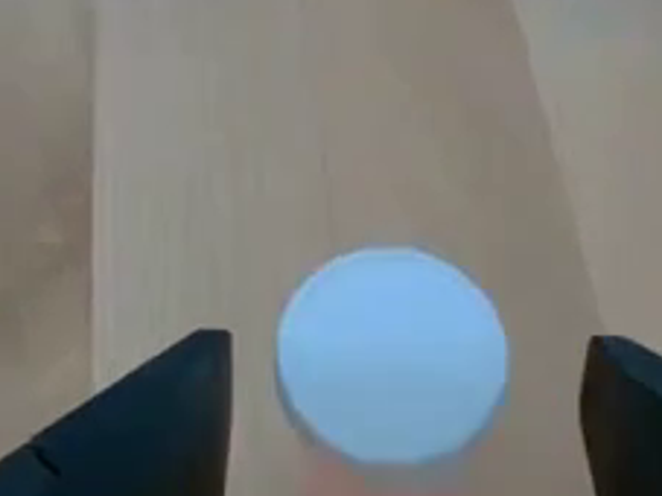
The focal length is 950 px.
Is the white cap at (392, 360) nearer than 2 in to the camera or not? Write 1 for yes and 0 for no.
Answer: 0
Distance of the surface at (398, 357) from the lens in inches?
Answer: In this image, the depth of the surface at (398, 357) is roughly 4.1 in.
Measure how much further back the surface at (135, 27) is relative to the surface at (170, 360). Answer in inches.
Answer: Depth-wise, the surface at (135, 27) exceeds the surface at (170, 360) by 4.4 in.
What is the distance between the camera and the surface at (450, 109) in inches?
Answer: The surface at (450, 109) is at a depth of 7.7 in.
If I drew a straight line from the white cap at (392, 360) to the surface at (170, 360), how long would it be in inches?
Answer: The 3D distance between the white cap at (392, 360) and the surface at (170, 360) comes to 1.0 in.
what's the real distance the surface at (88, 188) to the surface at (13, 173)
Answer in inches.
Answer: A string stretched from the surface at (88, 188) to the surface at (13, 173) would measure 0.6 in.
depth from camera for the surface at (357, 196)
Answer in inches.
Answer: From where the picture was taken, the surface at (357, 196) is about 7.3 in away.
